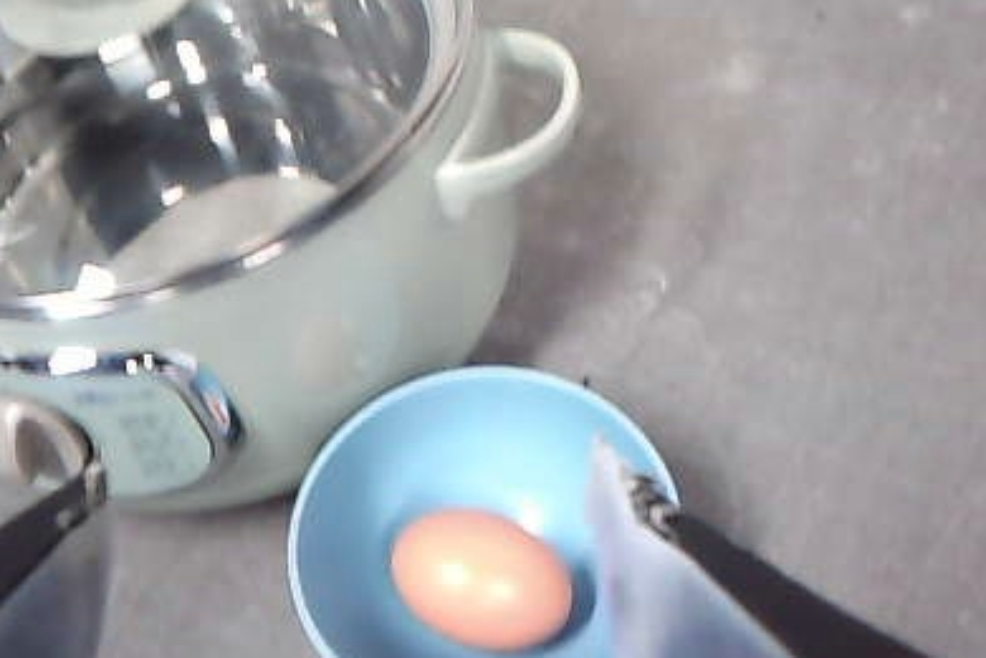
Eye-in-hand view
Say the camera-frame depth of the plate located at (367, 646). 356 mm
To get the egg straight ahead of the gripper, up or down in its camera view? down
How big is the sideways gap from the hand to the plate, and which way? 2 mm right
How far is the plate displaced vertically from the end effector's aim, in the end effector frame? 164 mm down
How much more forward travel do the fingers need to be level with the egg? 183 mm
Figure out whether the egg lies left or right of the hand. right
